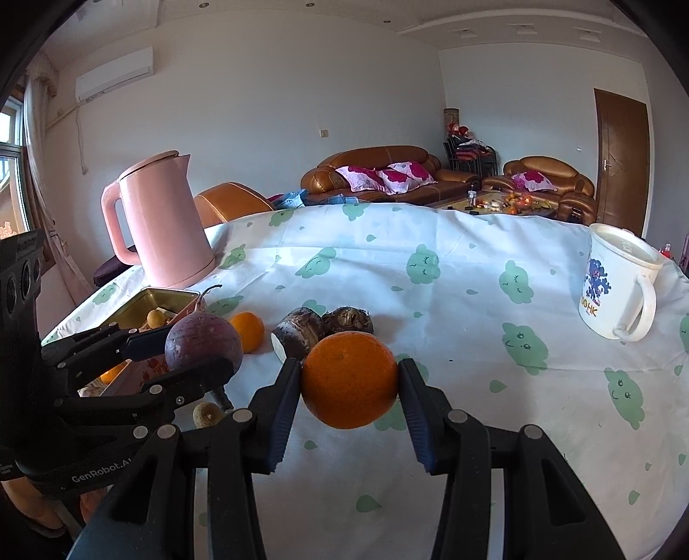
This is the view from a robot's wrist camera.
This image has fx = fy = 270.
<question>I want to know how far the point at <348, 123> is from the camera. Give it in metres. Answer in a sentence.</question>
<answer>The range from the camera to the point at <348, 123> is 2.67 m.</answer>
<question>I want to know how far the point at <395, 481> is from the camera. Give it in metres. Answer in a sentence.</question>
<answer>The range from the camera to the point at <395, 481> is 0.12 m.</answer>
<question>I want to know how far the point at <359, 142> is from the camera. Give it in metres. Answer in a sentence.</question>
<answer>The range from the camera to the point at <359, 142> is 2.85 m.</answer>
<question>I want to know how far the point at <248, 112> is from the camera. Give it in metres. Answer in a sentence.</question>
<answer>The range from the camera to the point at <248, 112> is 2.00 m.</answer>
